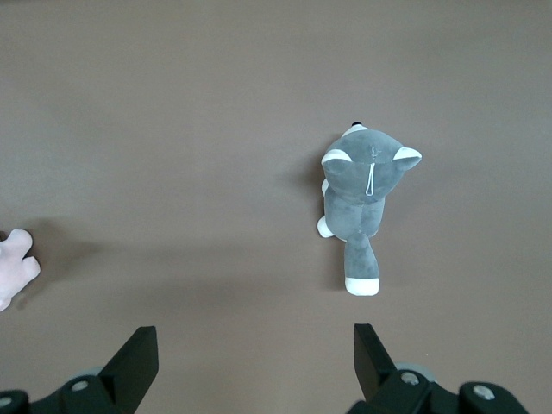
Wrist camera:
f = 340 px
Question: how much do i slide the jaws over and up or down so they're lined up on the toy at pixel (365,163)
Round it.
Answer: right: 5 inches and up: 3 inches

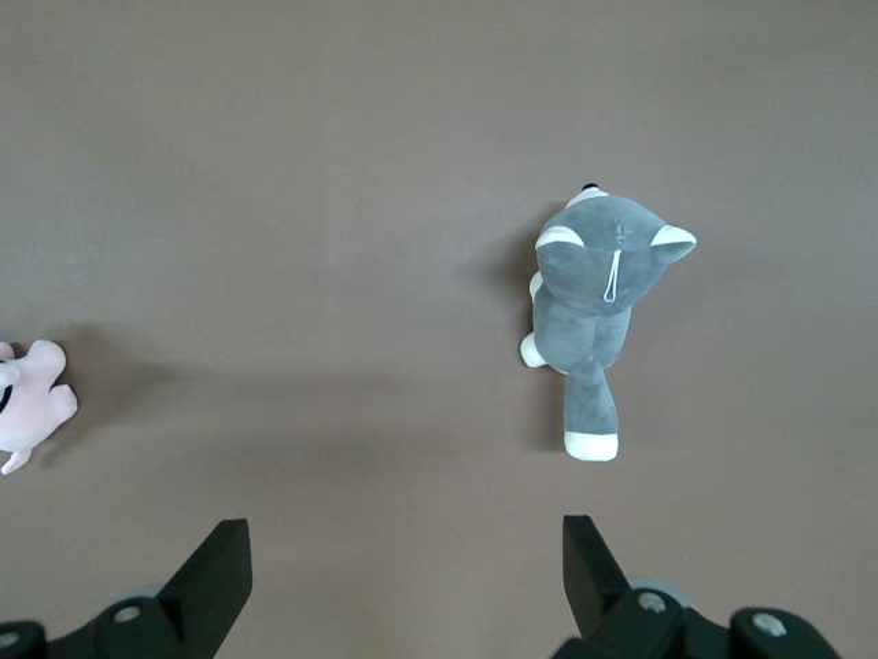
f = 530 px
Question: how much do i slide the jaws over and up or down so they're lined up on the toy at pixel (605,247)
Round it.
Answer: right: 6 inches and up: 4 inches

